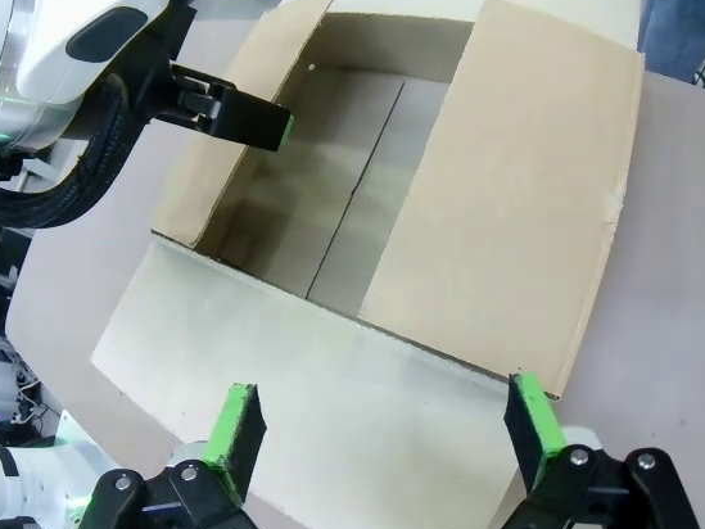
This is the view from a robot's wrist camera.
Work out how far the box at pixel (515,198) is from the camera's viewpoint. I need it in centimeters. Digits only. 24
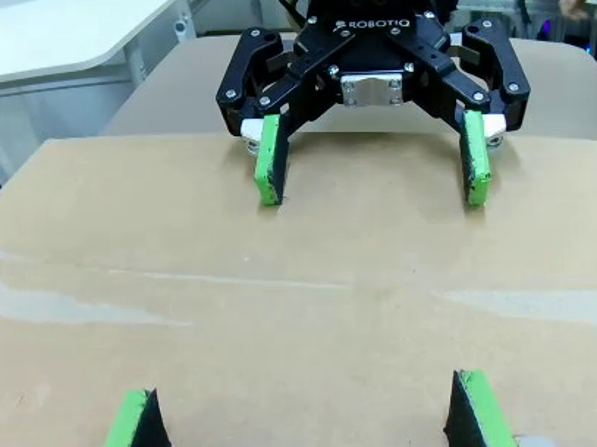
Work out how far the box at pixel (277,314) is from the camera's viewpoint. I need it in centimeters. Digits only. 18
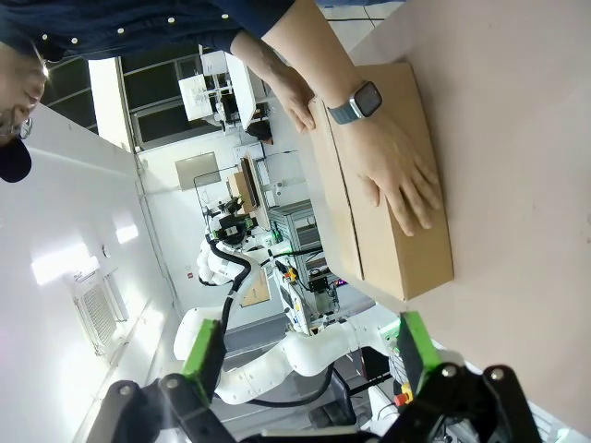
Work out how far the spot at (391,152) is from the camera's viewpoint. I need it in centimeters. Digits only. 42
